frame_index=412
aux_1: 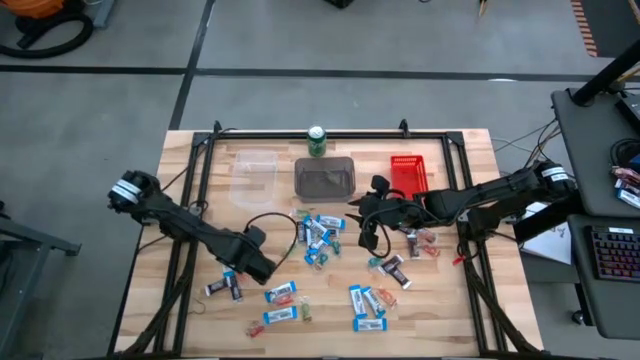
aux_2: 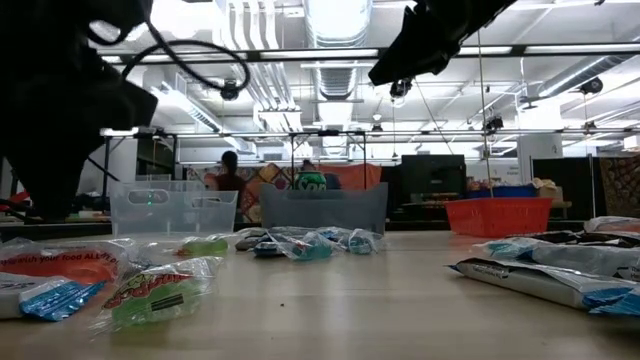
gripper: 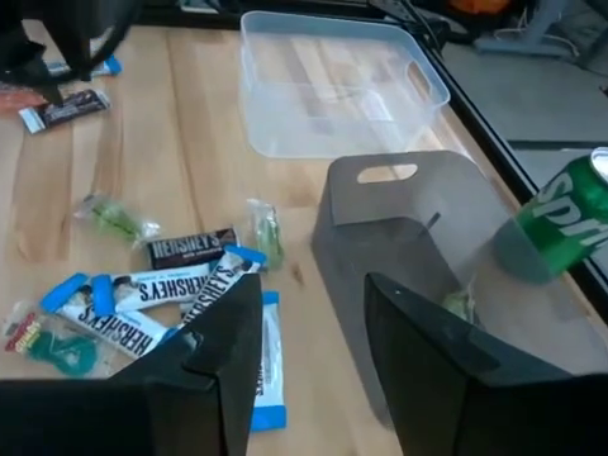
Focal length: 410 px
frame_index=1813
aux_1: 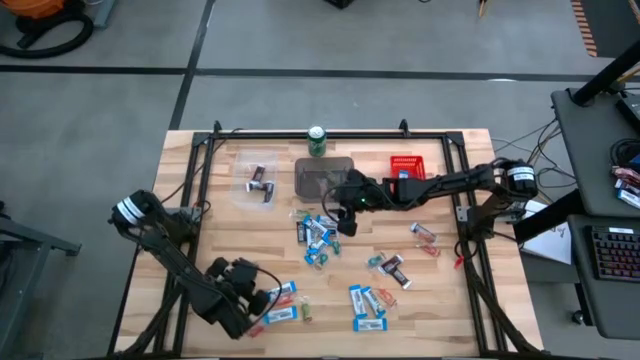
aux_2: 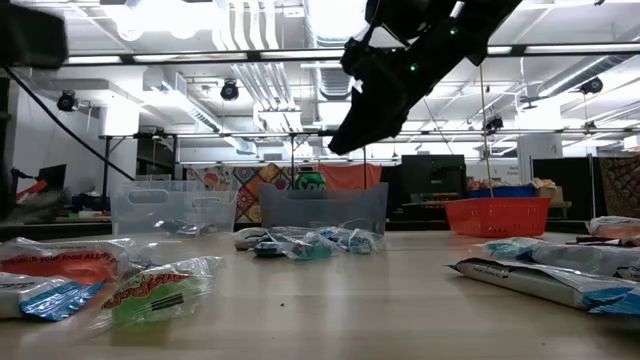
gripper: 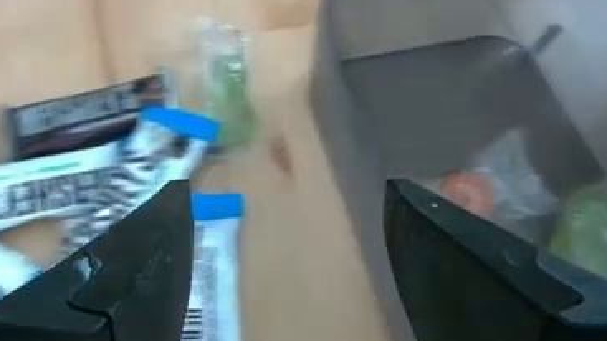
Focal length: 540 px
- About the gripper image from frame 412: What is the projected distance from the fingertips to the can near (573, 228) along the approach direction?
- Estimated 202 millimeters.
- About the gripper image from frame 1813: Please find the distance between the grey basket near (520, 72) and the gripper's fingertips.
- That's about 208 millimeters.
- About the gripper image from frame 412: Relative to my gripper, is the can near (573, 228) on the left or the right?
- Hmm, right.
